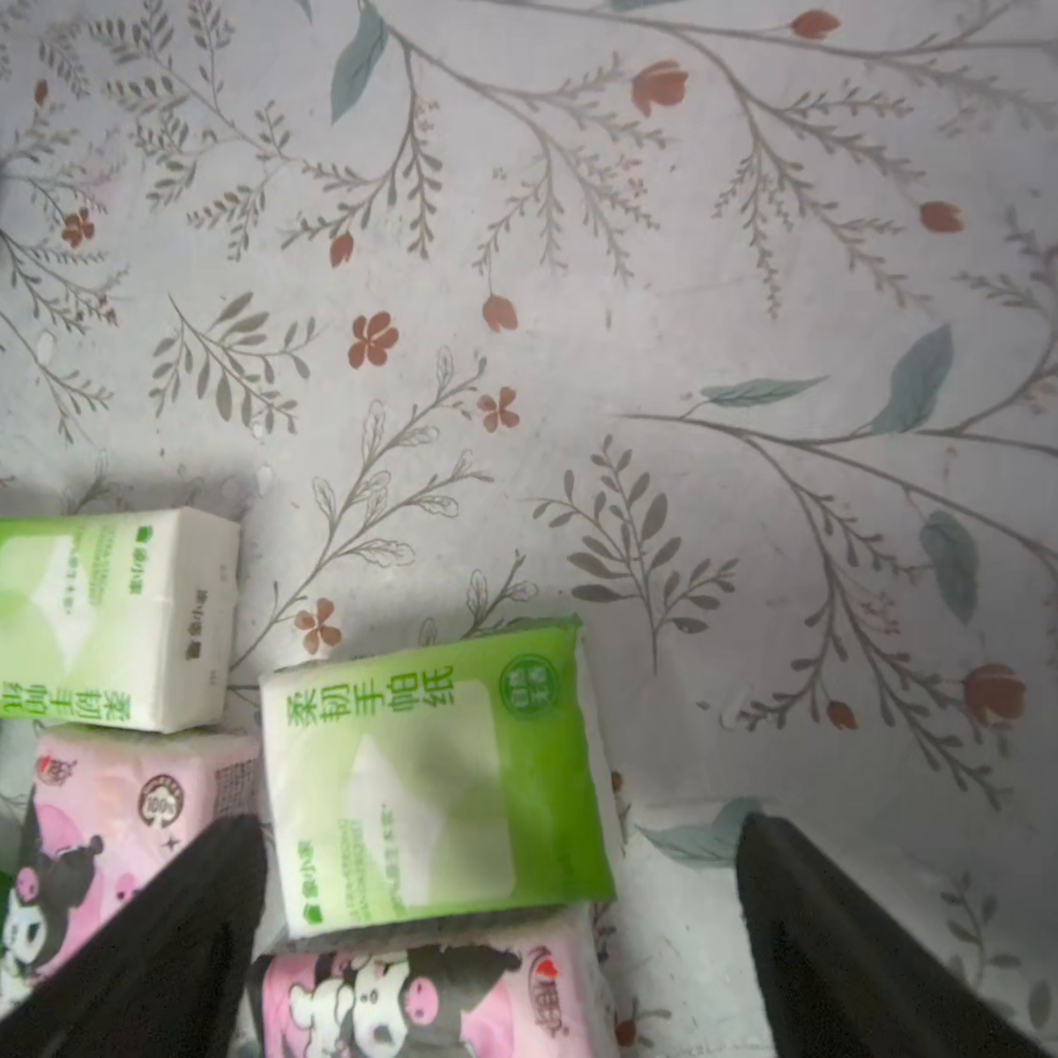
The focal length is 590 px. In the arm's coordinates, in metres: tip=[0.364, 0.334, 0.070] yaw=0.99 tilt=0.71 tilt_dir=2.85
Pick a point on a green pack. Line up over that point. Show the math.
Green pack: pixel (438, 773)
Going straight down, the gripper lands at: (530, 815)
Offset right in the image ≈ -0.019 m
Offset up in the image ≈ 0.007 m
Image right, in the arm's axes = (cos(yaw), sin(yaw)) = (cos(0.99), sin(0.99)) = (0.549, 0.836)
Image up, in the arm's axes = (-sin(yaw), cos(yaw)) = (-0.836, 0.549)
Move = offset right × image right + offset up × image up = -0.019 × (0.549, 0.836) + 0.007 × (-0.836, 0.549) = (-0.016, -0.012) m
Target = tip + move = (0.364, 0.334) + (-0.016, -0.012) = (0.348, 0.322) m
Distance to move = √((-0.016)² + (-0.012)²) = 0.02000 m
Lined up before the move (within 0.02 m)? 0.02000 ≥ 0.02, so no
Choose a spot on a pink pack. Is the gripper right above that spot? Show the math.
Pink pack: pixel (127, 791)
Going straight down, the gripper lands at: (530, 815)
Offset right in the image ≈ -0.097 m
Offset up in the image ≈ 0.000 m
Image right, in the arm's axes = (cos(yaw), sin(yaw)) = (cos(0.99), sin(0.99)) = (0.549, 0.836)
Image up, in the arm's axes = (-sin(yaw), cos(yaw)) = (-0.836, 0.549)
Move = offset right × image right + offset up × image up = -0.097 × (0.549, 0.836) + 0.000 × (-0.836, 0.549) = (-0.053, -0.081) m
Target = tip + move = (0.364, 0.334) + (-0.053, -0.081) = (0.311, 0.253) m
Distance to move = √((-0.053)² + (-0.081)²) = 0.097 m
Lined up (within 0.02 m)? 0.097 ≥ 0.02, so no
